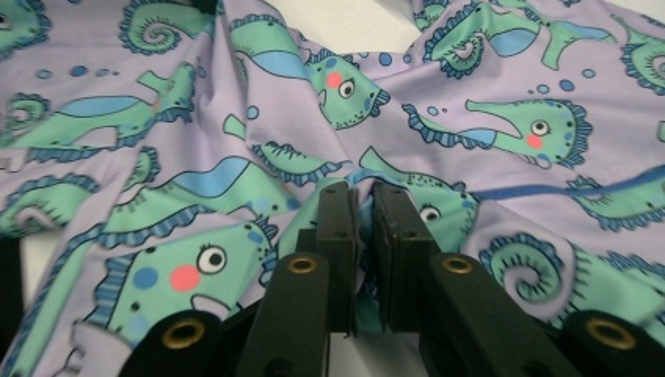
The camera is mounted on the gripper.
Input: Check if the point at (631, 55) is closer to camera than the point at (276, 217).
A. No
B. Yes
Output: A
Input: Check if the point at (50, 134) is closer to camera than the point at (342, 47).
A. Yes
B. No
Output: A
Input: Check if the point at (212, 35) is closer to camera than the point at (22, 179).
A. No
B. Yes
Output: A
